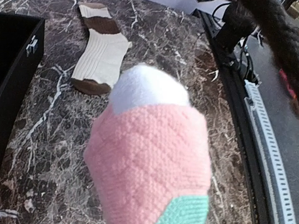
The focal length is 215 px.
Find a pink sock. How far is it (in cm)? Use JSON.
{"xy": [151, 164], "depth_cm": 6.5}
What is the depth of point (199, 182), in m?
0.069
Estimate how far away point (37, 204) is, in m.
0.214
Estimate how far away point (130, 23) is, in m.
0.479
